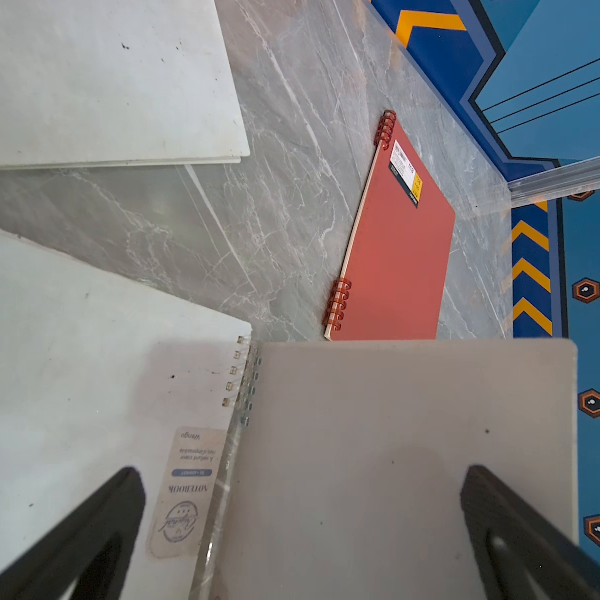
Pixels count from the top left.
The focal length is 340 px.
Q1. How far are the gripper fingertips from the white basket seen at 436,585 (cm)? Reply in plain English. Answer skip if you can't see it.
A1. skip

Q2. Where in the image do you see the red notebook, and how far from the camera (in cm)? Answer skip if you can't see it.
A2. 397,249, 37.5cm

